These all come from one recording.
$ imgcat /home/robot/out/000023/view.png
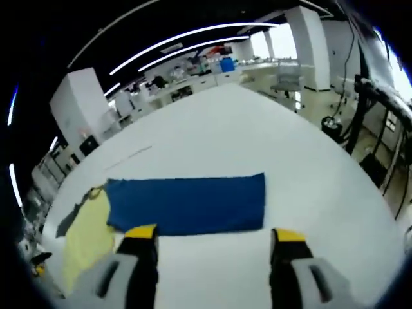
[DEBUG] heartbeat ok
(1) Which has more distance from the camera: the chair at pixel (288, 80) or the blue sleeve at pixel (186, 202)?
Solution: chair
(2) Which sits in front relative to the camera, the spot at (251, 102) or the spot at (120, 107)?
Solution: spot at (251, 102)
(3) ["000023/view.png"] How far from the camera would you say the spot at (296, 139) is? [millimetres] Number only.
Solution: 241
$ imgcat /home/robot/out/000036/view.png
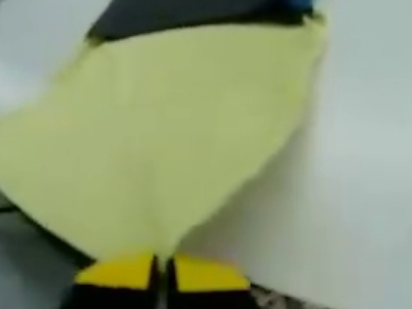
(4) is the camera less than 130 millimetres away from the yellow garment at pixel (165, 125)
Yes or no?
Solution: No
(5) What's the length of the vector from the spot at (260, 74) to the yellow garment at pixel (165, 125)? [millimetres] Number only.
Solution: 79
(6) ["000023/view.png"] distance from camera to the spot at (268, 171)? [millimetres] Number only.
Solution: 209
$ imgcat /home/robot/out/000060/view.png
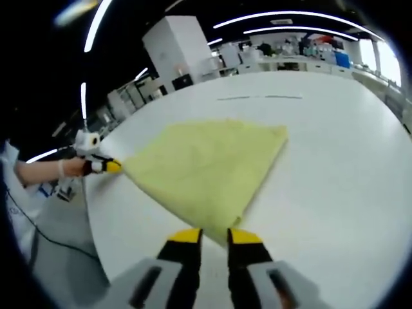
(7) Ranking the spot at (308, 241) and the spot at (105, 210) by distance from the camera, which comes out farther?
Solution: spot at (105, 210)
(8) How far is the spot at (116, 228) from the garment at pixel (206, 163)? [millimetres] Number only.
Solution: 204
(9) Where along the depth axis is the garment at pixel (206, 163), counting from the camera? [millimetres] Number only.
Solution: 213
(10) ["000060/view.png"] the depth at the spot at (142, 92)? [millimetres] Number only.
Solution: 4866
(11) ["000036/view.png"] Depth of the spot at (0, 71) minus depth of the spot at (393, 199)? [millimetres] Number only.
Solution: 515
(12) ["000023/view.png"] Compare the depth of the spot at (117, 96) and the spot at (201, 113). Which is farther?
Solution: spot at (117, 96)
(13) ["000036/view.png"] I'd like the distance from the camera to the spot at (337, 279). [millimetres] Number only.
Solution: 164
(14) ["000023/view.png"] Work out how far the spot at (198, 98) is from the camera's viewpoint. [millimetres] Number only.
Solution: 734
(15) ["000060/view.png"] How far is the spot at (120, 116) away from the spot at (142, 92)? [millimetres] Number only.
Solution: 1510
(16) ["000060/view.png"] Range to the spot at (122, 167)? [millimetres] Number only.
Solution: 325
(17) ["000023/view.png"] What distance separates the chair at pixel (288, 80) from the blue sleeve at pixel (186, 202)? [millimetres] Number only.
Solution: 2642
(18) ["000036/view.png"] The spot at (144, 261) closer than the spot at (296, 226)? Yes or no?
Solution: Yes
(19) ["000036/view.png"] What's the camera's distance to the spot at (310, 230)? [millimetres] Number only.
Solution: 186
